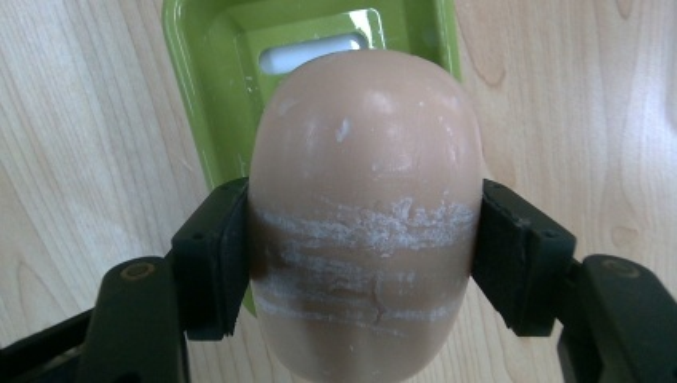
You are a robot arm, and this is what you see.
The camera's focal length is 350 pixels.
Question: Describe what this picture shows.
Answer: A black gripper holds a smooth tan oval object with white scuff marks, above a green tray on a light wood-grain surface.

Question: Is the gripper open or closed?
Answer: Closed around a tan oval object

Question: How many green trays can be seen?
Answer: One

Question: What's the distance between the spot at (80, 106) and the spot at (355, 268) in centimetres?
Answer: 13.8 cm

